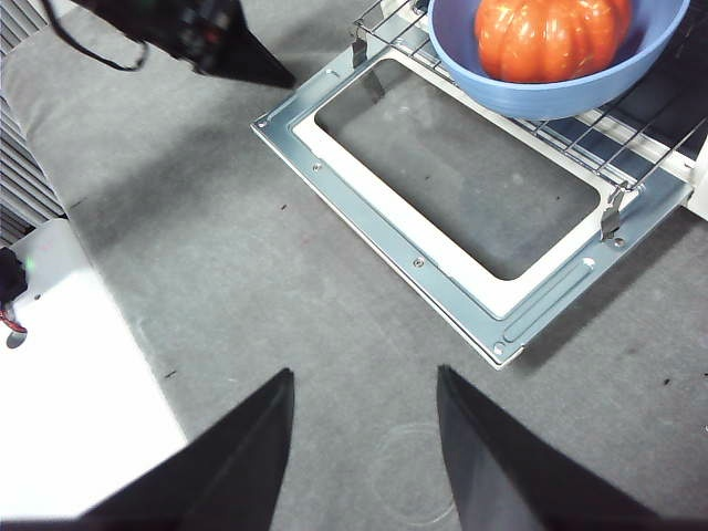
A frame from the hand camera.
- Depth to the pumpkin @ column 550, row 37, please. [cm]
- 27 cm.
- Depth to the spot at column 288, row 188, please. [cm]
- 43 cm.
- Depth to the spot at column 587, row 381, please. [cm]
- 30 cm.
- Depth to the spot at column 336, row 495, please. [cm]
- 30 cm.
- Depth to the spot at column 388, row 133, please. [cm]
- 43 cm.
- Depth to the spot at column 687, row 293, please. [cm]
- 31 cm.
